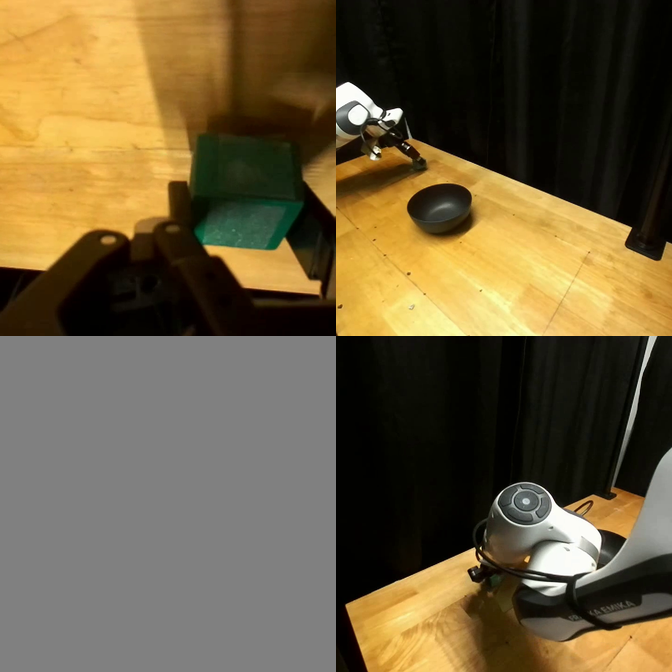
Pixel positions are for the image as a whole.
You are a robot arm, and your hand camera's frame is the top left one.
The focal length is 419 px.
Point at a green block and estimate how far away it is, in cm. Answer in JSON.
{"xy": [246, 166], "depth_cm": 15.0}
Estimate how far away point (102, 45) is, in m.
0.15
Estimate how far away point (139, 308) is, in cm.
12.2
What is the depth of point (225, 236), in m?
0.16
